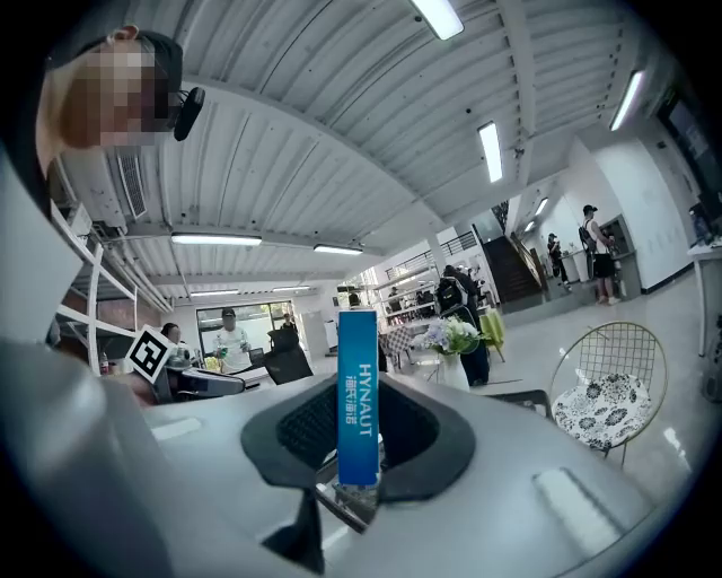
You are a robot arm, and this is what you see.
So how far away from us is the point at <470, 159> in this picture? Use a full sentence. From where the picture was taken, the point at <470, 159> is about 1.94 metres away.
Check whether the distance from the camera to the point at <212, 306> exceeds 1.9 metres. yes
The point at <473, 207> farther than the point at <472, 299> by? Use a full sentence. The offset in depth of the point at <473, 207> relative to the point at <472, 299> is 1.60 metres.
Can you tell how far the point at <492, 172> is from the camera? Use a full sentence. The camera sees the point at <492, 172> at a depth of 1.69 metres.
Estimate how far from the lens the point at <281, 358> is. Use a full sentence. The distance between the lens and the point at <281, 358> is 1.08 metres.
